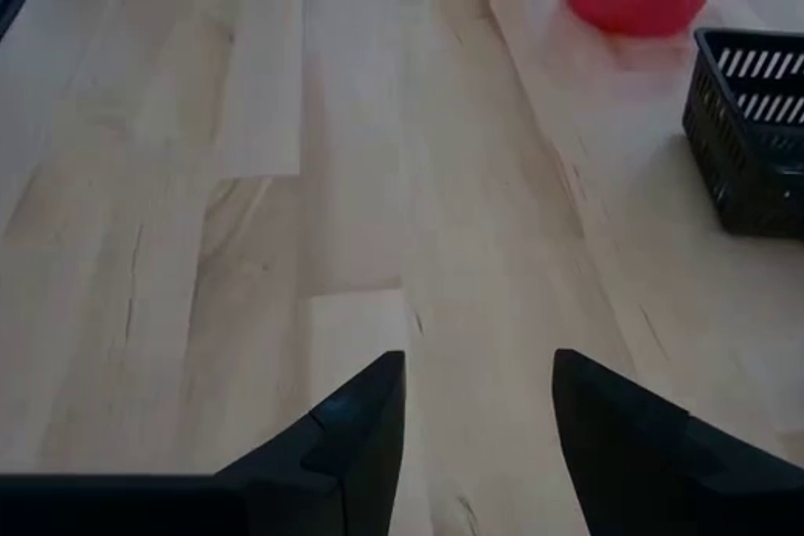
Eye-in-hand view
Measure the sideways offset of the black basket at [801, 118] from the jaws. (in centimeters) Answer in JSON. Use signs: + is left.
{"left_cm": -21}
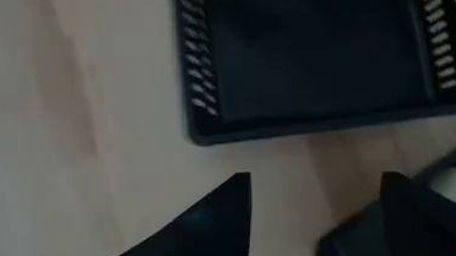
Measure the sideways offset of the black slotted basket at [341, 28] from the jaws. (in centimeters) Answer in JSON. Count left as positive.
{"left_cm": -3}
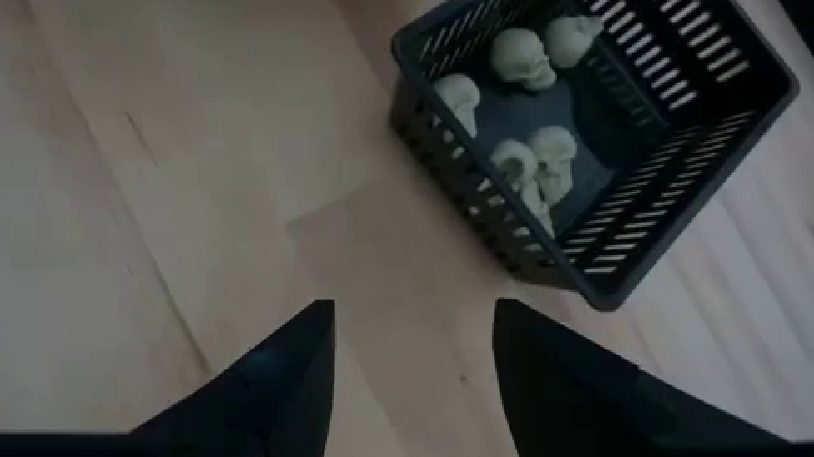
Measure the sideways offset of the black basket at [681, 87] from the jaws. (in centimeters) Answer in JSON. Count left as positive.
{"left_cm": -14}
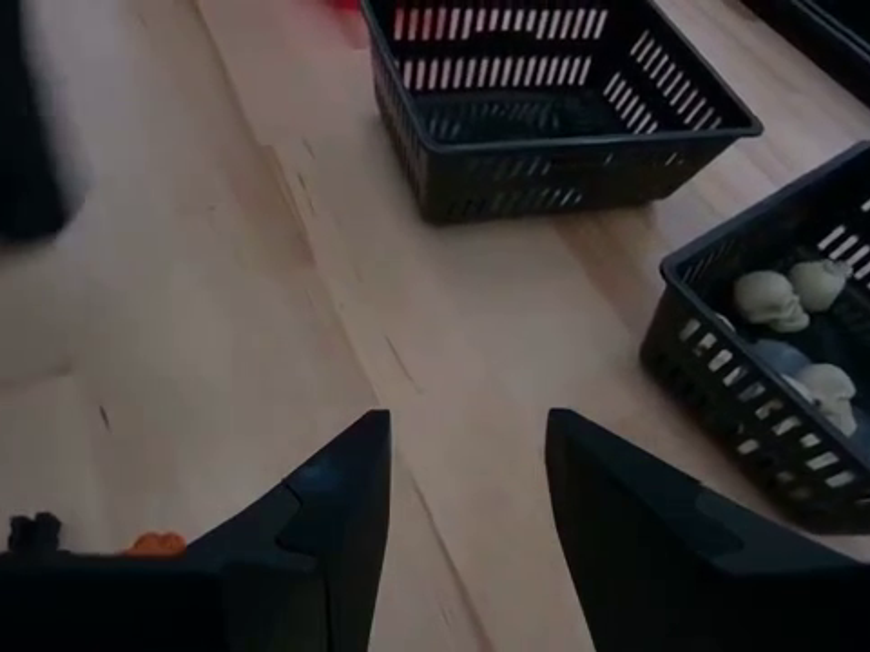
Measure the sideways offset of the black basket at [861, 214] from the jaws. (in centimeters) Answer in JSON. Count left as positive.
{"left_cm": -19}
